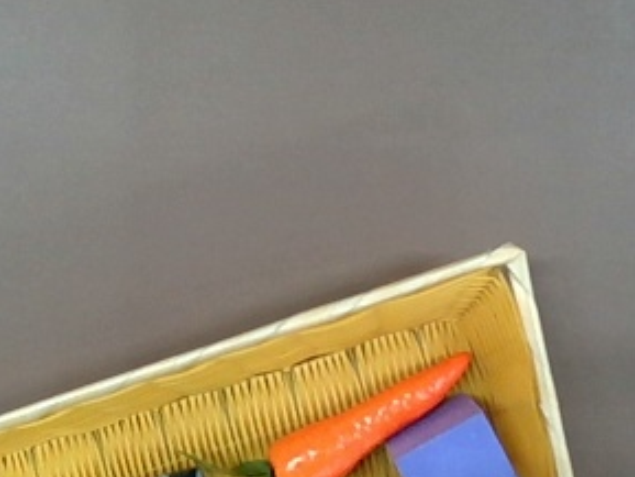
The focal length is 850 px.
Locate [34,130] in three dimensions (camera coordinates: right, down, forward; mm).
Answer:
(-173, -65, 524)

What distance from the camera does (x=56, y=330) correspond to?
53.3 cm

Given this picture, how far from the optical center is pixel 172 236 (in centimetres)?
53.0

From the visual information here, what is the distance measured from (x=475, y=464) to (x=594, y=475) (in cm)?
11.4

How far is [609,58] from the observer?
528mm

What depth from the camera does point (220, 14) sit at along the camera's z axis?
52.2 centimetres

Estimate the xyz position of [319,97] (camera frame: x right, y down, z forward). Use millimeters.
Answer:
(1, -83, 526)

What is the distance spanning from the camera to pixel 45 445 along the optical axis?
0.531 meters

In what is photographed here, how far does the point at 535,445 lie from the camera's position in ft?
1.618

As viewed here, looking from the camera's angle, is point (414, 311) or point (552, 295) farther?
point (552, 295)

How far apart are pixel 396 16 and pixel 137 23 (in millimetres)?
154

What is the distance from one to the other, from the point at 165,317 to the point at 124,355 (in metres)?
0.037

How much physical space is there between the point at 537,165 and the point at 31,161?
309 mm

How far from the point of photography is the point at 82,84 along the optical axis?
20.58 inches

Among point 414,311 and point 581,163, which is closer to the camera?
point 414,311

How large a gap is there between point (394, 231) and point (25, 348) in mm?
245

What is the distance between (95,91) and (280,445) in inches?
9.55

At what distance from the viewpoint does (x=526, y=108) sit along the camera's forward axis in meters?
0.529

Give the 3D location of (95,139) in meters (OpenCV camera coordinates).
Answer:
(-0.136, -0.059, 0.525)

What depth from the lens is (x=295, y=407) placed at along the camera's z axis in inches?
21.10
